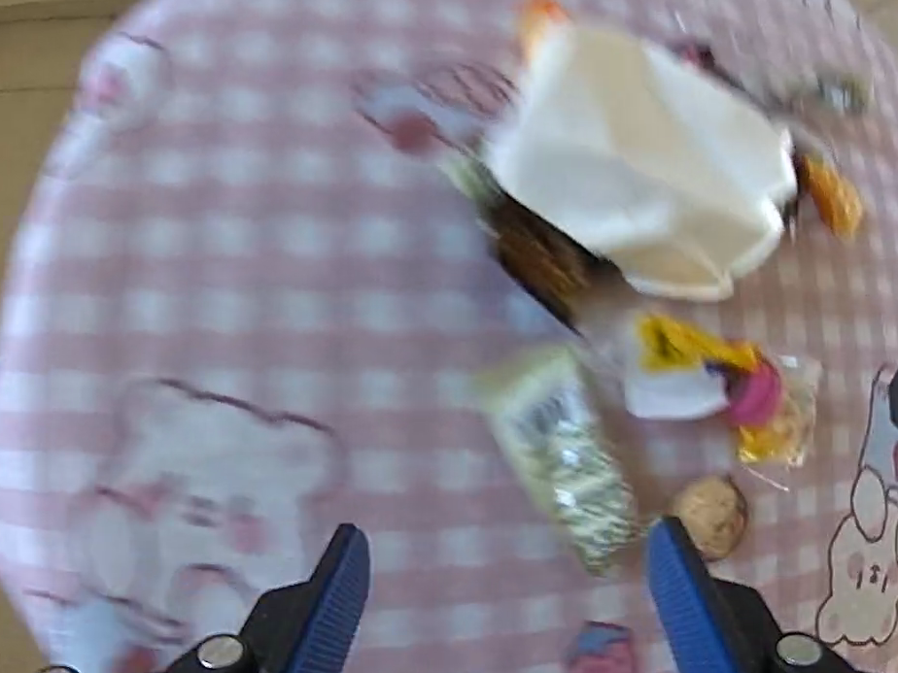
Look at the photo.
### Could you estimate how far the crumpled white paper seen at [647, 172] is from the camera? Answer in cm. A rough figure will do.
15

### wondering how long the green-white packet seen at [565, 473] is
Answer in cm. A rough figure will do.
7

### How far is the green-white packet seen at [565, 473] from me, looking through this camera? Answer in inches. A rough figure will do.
8

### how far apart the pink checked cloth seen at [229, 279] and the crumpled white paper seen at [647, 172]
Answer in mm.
127

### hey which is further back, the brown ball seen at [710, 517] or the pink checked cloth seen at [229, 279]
brown ball

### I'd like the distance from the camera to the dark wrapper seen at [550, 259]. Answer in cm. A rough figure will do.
18

